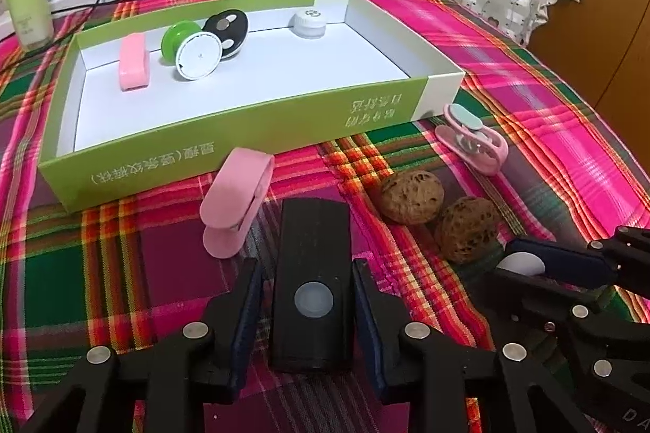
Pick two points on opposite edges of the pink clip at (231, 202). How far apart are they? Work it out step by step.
Real span ~ 4.7 cm
Edges: (208, 253), (255, 151)
Span in pixels = sqrt((255 - 208)**2 + (253 - 151)**2) = 112 px
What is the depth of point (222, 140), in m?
0.14
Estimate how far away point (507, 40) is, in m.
0.35
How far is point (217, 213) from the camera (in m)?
0.12
